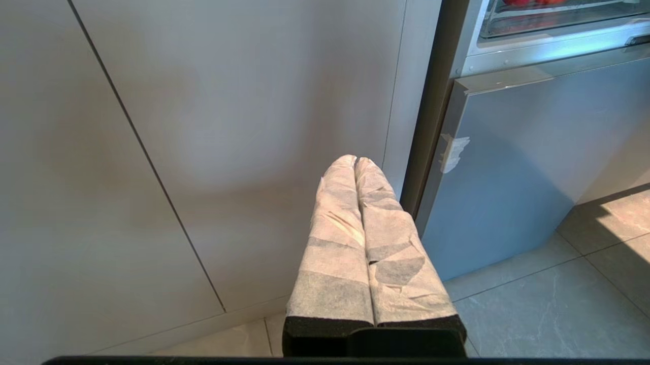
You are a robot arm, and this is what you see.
The distance between the lens and the spot at [464, 296] is 1.18 meters.
From the lens, the spot at [622, 209] is about 1.45 meters away.
The distance from the camera to the spot at [94, 314] is 0.78 meters.
The direct distance between the spot at [511, 253] and the spot at [94, 314] works out to 1.32 meters.
Seen from the camera, the spot at [582, 309] lies at a depth of 1.14 meters.
Along the optical axis, the spot at [511, 253] is offset behind the spot at [41, 257] by 0.62 meters.
